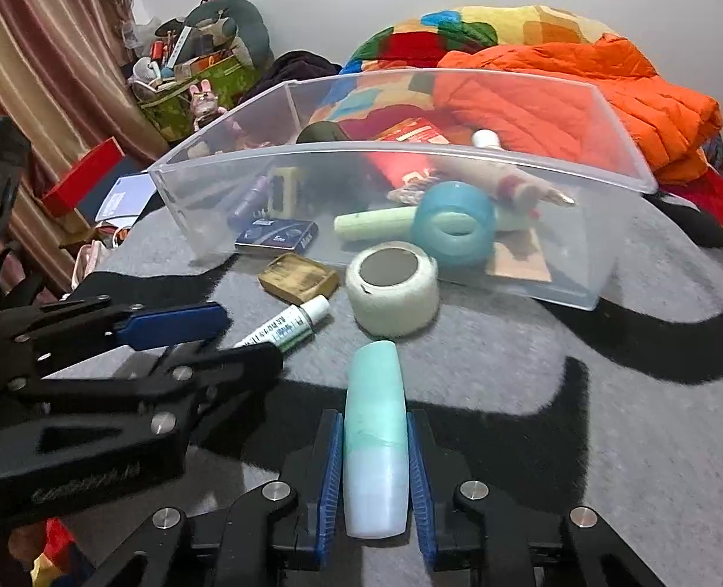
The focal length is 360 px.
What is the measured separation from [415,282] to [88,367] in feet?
0.685

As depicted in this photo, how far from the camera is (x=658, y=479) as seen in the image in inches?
3.41

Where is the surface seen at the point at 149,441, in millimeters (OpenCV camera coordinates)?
(-53, 35, 73)

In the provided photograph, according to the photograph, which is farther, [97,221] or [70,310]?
[97,221]

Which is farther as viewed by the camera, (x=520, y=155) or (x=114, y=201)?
(x=114, y=201)

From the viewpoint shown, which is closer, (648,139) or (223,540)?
(223,540)

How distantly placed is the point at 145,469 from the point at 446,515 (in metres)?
0.075

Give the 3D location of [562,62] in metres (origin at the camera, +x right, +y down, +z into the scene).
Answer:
(0.314, -0.383, 0.424)

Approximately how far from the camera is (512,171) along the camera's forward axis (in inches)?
4.46

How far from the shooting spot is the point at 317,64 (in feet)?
3.045

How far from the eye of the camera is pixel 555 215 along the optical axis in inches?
4.67

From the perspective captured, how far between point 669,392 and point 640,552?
0.071m

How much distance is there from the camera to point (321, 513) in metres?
0.069

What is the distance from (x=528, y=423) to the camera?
0.116 m

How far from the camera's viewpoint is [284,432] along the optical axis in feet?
0.429

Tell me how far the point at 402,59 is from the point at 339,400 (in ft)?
2.576

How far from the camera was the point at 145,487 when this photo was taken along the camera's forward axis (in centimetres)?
7.2
